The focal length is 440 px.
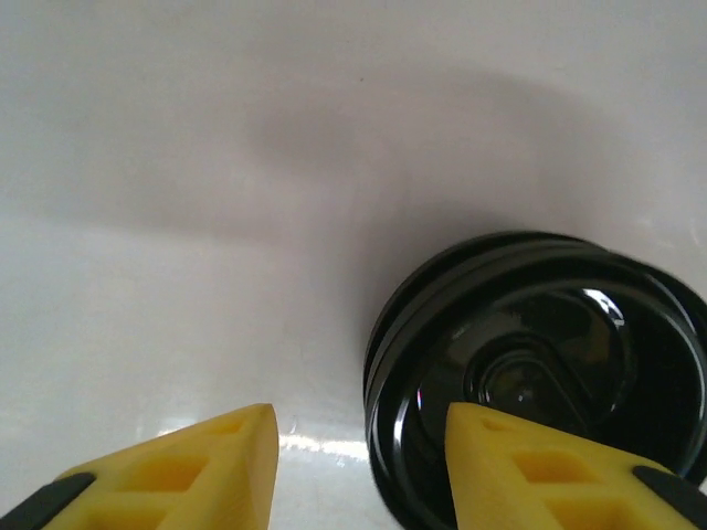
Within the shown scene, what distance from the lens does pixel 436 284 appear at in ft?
0.351

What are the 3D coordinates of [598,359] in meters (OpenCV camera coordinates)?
(0.069, 0.027, 0.121)

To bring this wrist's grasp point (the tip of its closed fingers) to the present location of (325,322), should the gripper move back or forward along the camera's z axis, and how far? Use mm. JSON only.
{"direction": "forward", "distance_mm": 44}

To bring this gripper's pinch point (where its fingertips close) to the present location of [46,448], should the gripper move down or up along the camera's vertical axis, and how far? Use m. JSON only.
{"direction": "down", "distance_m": 0.024}

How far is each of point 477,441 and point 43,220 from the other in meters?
0.124

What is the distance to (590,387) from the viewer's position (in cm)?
12.4

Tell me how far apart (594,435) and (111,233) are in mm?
150

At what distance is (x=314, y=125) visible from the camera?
0.402 feet

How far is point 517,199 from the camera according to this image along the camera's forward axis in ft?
0.445

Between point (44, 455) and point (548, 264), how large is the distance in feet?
0.521

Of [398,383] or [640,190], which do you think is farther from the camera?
[640,190]

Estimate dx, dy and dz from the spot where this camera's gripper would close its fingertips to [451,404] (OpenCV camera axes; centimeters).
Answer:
(1.8, -0.6, -0.5)

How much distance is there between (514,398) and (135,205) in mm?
119

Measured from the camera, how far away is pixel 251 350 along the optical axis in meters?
0.137

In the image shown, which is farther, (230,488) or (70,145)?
(70,145)

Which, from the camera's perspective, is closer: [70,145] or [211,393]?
[70,145]

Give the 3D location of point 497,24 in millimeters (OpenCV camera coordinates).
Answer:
(41, -68, 122)

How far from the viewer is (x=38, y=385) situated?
13.1 cm

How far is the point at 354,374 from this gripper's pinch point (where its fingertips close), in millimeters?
50

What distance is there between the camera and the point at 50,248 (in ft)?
0.399

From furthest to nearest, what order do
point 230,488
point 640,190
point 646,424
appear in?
point 640,190 > point 646,424 > point 230,488

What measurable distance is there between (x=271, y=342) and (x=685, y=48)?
156 mm

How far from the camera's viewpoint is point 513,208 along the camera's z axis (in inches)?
5.36

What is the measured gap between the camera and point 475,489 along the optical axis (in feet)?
0.238

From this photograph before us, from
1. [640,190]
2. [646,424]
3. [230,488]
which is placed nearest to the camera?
[230,488]

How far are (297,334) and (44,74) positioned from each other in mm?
98

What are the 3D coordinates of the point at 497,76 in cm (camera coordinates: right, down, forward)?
(4.2, -5.5, 12.6)
